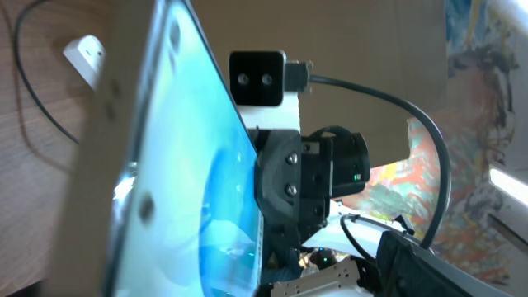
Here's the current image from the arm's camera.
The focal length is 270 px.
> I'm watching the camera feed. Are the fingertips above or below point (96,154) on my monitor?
below
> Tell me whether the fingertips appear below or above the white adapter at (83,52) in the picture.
below
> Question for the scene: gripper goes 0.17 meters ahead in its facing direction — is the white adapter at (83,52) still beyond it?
yes
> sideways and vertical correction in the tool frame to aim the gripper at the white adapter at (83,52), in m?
0.248 meters to the left and 0.032 meters up
